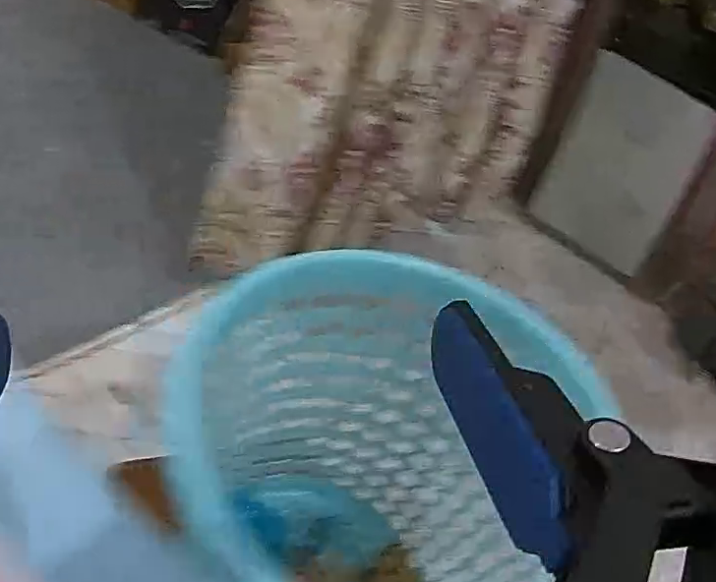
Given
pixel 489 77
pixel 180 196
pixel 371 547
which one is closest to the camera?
pixel 371 547

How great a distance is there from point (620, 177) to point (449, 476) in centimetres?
119.9

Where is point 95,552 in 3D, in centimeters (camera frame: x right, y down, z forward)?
(-9.3, 10.8, 20.7)

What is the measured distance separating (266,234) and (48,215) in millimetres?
451

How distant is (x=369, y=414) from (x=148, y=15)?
1866mm

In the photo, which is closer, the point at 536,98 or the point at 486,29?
the point at 486,29

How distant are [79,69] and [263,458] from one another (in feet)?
4.66

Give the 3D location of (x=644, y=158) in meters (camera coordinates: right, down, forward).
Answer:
(0.717, -0.276, 1.355)

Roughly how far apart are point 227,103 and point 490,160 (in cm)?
75.0

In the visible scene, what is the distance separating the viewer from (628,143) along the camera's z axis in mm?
1357

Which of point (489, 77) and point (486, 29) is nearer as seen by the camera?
point (486, 29)

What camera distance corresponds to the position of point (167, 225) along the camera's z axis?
1.12 meters

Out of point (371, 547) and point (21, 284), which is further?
point (21, 284)

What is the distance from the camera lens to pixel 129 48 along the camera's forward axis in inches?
64.88

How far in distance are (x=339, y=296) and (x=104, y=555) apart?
0.22 meters

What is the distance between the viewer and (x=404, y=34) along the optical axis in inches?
32.54

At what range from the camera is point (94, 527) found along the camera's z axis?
0.21 metres

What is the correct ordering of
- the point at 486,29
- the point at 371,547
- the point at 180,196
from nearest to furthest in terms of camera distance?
the point at 371,547
the point at 486,29
the point at 180,196

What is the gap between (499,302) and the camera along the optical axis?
1.271 ft

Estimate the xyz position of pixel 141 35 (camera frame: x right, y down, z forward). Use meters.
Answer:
(-0.689, -0.818, 1.746)

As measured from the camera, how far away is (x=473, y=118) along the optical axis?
117.3 centimetres

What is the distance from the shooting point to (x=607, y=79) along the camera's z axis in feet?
4.32

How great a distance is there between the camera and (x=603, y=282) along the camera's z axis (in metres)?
1.49
